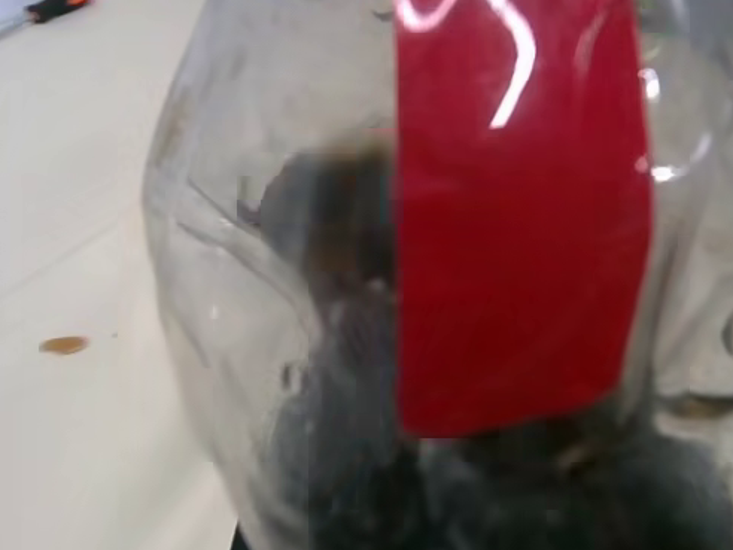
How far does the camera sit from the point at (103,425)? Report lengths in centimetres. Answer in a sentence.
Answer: The camera is 25.9 cm from the point at (103,425).
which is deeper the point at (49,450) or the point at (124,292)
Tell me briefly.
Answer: Looks like the point at (124,292).
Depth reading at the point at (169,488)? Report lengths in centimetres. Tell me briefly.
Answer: About 23.7 cm from the camera.
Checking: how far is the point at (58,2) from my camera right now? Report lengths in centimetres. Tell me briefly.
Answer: Estimated at 69.6 cm.
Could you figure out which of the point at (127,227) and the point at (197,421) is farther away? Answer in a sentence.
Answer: The point at (127,227), it's more distant.
